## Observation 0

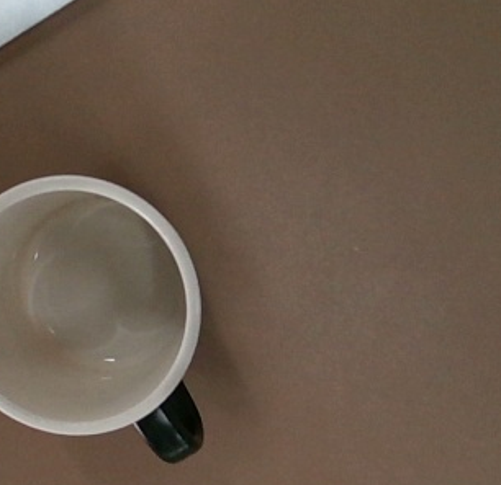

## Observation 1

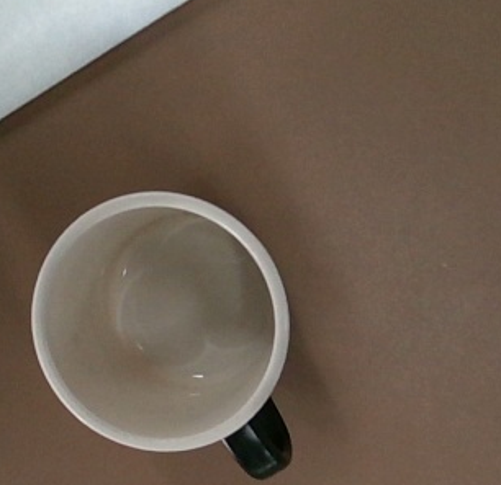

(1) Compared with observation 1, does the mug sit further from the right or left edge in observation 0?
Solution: right
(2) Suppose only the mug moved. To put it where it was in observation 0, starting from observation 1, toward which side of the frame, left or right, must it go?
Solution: left
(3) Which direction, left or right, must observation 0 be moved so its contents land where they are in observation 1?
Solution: right
